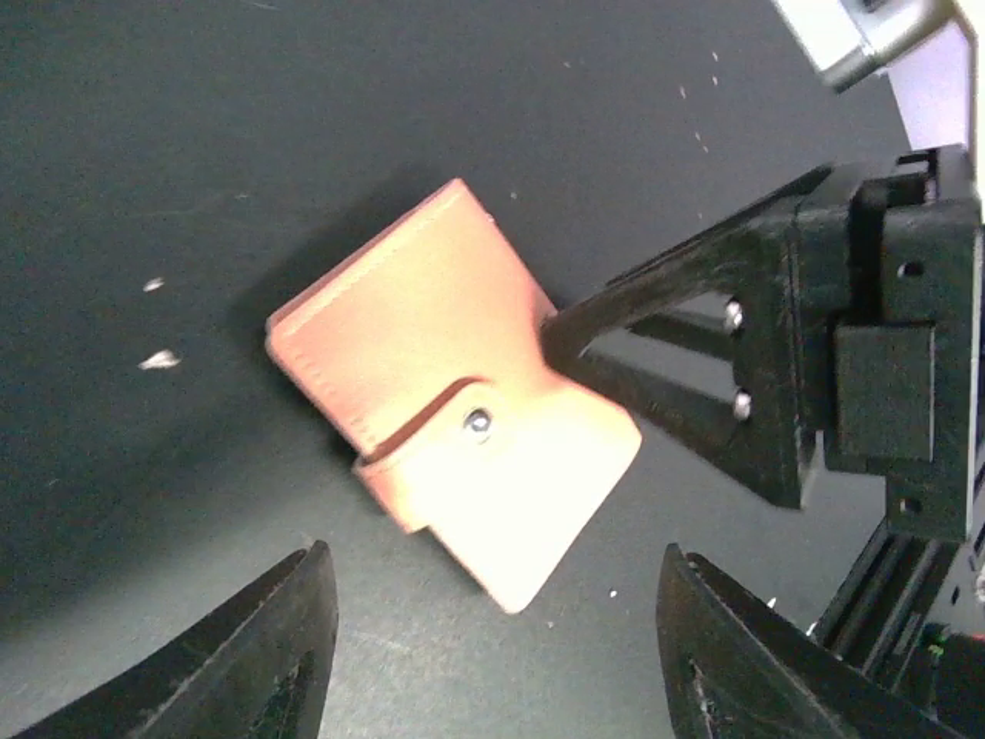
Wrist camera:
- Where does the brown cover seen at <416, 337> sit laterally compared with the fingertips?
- Left 2.2 centimeters
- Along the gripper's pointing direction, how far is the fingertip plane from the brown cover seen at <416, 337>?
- About 7.5 centimeters
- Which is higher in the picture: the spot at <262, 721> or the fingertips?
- The fingertips
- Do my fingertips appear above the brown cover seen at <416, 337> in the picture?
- No
